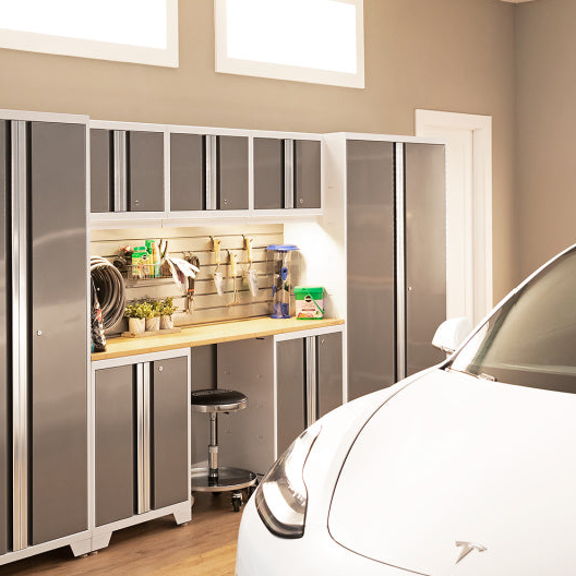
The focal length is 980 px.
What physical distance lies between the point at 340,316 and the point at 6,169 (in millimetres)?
2105

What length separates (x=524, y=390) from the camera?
2346mm

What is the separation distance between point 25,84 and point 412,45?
9.53 ft

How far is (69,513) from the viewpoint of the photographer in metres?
3.72

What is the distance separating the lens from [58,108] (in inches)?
168

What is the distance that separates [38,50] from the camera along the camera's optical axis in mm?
4193

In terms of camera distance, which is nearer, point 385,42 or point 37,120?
point 37,120

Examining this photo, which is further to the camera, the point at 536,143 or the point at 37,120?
the point at 536,143

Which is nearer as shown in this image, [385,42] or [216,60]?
[216,60]

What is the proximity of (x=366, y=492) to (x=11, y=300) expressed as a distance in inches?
76.5

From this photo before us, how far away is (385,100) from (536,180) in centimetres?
165

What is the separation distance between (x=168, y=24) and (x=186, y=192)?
0.90 meters

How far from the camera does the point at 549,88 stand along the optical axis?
23.1 ft

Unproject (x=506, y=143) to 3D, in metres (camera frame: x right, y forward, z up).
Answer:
(1.56, 7.12, 1.03)

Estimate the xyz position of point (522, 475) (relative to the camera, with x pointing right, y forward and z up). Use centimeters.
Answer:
(46, 195, -37)

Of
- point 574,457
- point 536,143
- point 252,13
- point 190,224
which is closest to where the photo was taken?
point 574,457

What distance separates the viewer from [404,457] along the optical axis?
2097mm

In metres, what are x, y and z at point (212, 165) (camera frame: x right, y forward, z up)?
(-0.35, 4.53, 0.57)

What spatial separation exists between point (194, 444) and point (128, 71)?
185 cm

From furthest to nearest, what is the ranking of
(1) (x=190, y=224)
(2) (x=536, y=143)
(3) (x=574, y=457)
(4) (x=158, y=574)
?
(2) (x=536, y=143) → (1) (x=190, y=224) → (4) (x=158, y=574) → (3) (x=574, y=457)

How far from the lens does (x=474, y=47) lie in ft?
22.2

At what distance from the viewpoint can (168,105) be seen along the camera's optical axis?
4.77 m

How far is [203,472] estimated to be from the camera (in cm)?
485
